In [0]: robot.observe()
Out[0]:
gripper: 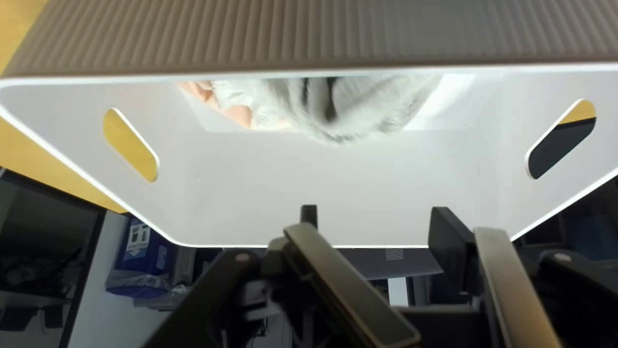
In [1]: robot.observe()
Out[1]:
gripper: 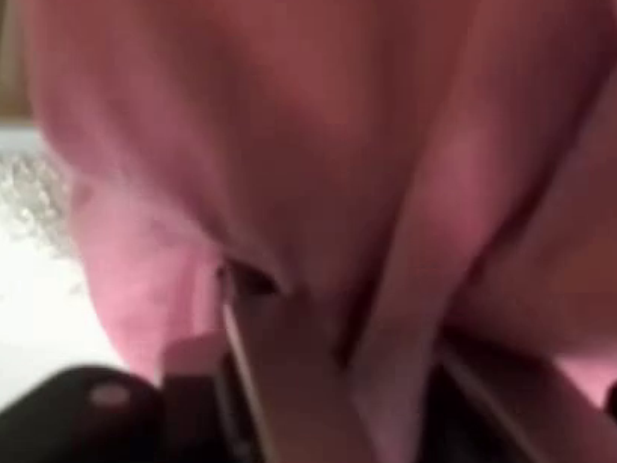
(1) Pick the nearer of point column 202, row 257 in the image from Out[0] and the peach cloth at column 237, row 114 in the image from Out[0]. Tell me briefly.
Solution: the peach cloth at column 237, row 114 in the image from Out[0]
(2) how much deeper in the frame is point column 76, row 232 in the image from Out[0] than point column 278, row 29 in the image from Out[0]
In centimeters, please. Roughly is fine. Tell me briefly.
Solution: I'd say 356 centimetres.
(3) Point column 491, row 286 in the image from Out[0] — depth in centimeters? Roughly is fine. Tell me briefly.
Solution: Roughly 10 centimetres from the viewpoint.
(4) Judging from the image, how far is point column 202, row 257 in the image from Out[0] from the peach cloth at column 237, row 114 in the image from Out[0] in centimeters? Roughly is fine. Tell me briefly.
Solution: ~346 centimetres
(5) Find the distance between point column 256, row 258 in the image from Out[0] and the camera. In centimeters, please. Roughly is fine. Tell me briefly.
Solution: It's about 11 centimetres away.
